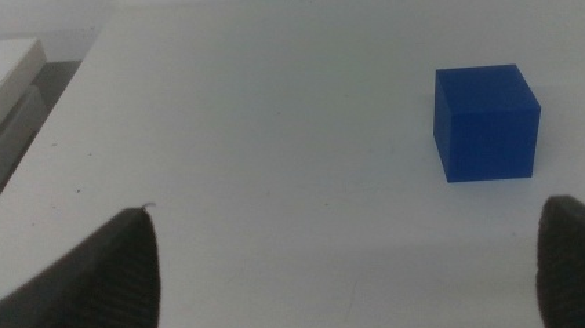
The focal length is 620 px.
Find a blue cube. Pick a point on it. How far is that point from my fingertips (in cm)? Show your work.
Where the fingertips would meet: at (347, 251), depth ~ 11.9 cm
Blue cube: at (487, 109), depth ~ 34.8 cm
Forward = object depth - fingertip depth = 34.8 - 11.9 = 22.9 cm
Right of the fingertips ~ 8.6 cm
Down from the fingertips ~ -1.9 cm
Total distance = sqrt(forward**2 + right**2 + down**2) = sqrt(22.9**2 + 8.6**2 + (-1.9)**2) = 24.5 cm
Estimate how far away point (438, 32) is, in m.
0.536
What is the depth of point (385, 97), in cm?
45.5
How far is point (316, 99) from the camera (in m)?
0.456
